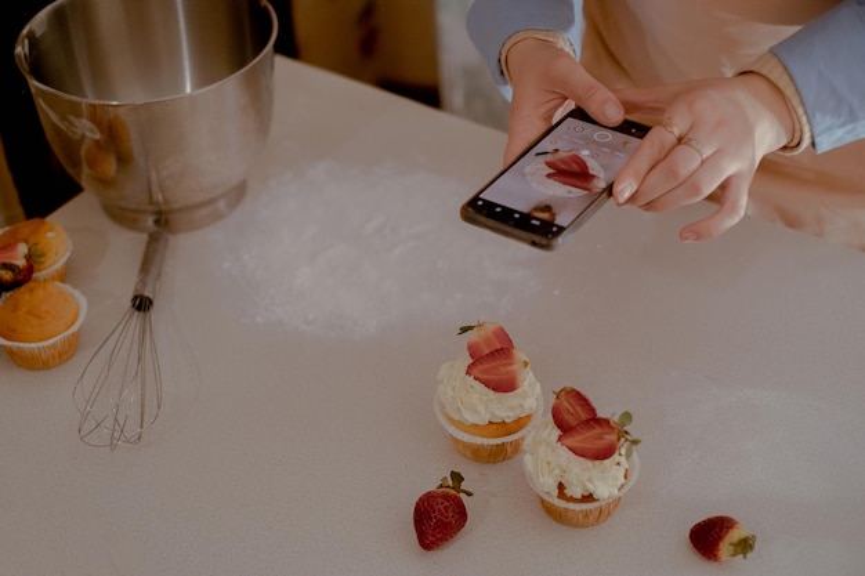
### need width of the smartphone seen at x=554, y=181
Give it in metres. Roughly is fine. Just the number.
0.07

### 0.03 m of clearance, enough for the cupcake with strawberry seen at x=488, y=395?
No

### The smartphone seen at x=554, y=181 — how long is it (metres)? Roughly is fine. Just the number.
0.13

